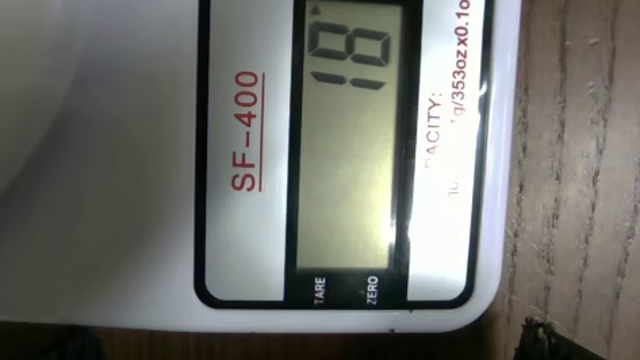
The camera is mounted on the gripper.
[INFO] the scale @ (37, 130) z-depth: 7.8 cm
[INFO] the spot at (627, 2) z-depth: 10.2 cm
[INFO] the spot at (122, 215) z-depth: 8.5 cm
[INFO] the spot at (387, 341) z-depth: 10.5 cm
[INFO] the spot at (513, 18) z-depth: 9.0 cm
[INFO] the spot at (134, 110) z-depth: 8.4 cm
